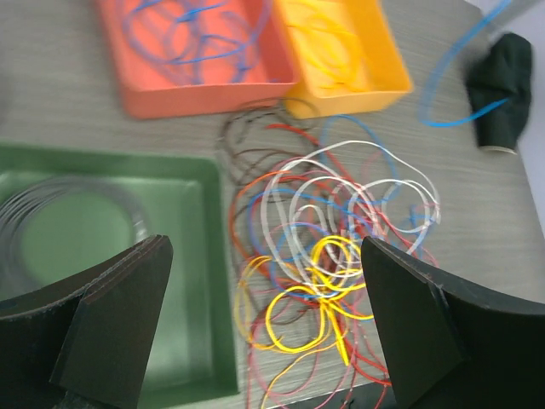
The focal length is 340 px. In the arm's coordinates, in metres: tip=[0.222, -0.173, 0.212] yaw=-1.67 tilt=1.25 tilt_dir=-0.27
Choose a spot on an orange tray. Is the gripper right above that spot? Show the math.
Orange tray: at (150, 95)
Spot straight below the gripper: (173, 286)
Offset right in the image ≈ -0.048 m
Offset up in the image ≈ 0.159 m
Image right, in the arm's axes = (cos(yaw), sin(yaw)) = (cos(-1.67), sin(-1.67)) = (-0.099, -0.995)
Image up, in the arm's axes = (-sin(yaw), cos(yaw)) = (0.995, -0.099)
Move = offset right × image right + offset up × image up = -0.048 × (-0.099, -0.995) + 0.159 × (0.995, -0.099) = (0.163, 0.032) m
New position = tip + move = (0.222, -0.173) + (0.163, 0.032) = (0.385, -0.141) m
Length of the move = √(0.163² + 0.032²) = 0.166 m
Lined up (within 0.02 m)? 0.166 ≥ 0.02, so no
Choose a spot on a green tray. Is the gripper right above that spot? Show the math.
Green tray: at (192, 365)
Spot straight below the gripper: (173, 286)
Offset right in the image ≈ 0.022 m
Offset up in the image ≈ -0.069 m
Image right, in the arm's axes = (cos(yaw), sin(yaw)) = (cos(-1.67), sin(-1.67)) = (-0.099, -0.995)
Image up, in the arm's axes = (-sin(yaw), cos(yaw)) = (0.995, -0.099)
Move = offset right × image right + offset up × image up = 0.022 × (-0.099, -0.995) + (-0.069) × (0.995, -0.099) = (-0.071, -0.015) m
New position = tip + move = (0.222, -0.173) + (-0.071, -0.015) = (0.151, -0.188) m
Length of the move = √((-0.071)² + (-0.015)²) = 0.073 m
Lined up (within 0.02 m)? 0.073 ≥ 0.02, so no
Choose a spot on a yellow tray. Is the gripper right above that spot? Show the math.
Yellow tray: at (383, 78)
Spot straight below the gripper: (173, 286)
Offset right in the image ≈ 0.270 m
Offset up in the image ≈ 0.310 m
Image right, in the arm's axes = (cos(yaw), sin(yaw)) = (cos(-1.67), sin(-1.67)) = (-0.099, -0.995)
Image up, in the arm's axes = (-sin(yaw), cos(yaw)) = (0.995, -0.099)
Move = offset right × image right + offset up × image up = 0.270 × (-0.099, -0.995) + 0.310 × (0.995, -0.099) = (0.282, -0.299) m
New position = tip + move = (0.222, -0.173) + (0.282, -0.299) = (0.504, -0.472) m
Length of the move = √(0.282² + (-0.299)²) = 0.411 m
Lined up (within 0.02 m)? 0.411 ≥ 0.02, so no
